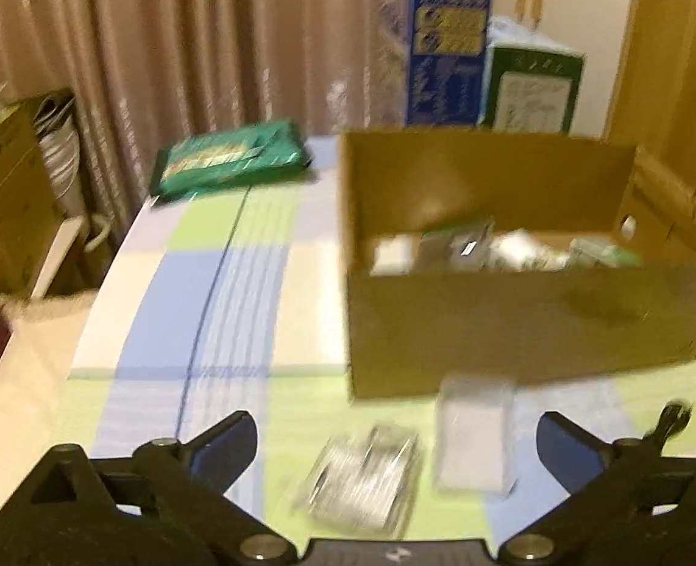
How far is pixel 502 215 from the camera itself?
1.564ft

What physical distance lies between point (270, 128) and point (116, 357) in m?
0.380

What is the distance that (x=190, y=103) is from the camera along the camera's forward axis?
1.353 meters

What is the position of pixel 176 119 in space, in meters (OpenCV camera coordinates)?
(-0.585, -0.546, 1.386)

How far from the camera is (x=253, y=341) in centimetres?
38.9

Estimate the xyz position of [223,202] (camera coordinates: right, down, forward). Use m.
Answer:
(-0.159, -0.102, 0.561)

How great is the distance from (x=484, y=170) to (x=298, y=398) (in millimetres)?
286

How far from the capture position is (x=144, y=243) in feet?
1.640

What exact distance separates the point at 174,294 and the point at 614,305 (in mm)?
392

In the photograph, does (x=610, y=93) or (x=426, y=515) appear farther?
(x=610, y=93)

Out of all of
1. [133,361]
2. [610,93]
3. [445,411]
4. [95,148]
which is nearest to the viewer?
[445,411]

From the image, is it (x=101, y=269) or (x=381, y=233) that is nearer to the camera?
(x=381, y=233)

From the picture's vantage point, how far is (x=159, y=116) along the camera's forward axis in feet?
4.575

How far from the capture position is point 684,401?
0.313 metres

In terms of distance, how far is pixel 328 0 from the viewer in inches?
48.04

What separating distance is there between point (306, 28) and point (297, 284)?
1.168 meters

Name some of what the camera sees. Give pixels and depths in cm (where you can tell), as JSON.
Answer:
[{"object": "clear silvery packet", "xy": [365, 481]}, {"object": "white flat packet", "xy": [475, 435], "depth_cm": 31.2}, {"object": "open cardboard box", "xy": [524, 325], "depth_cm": 28.8}, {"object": "black cable", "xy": [673, 420]}, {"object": "green packet", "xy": [231, 158], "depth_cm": 55.7}]

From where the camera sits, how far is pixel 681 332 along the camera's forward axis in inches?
12.16
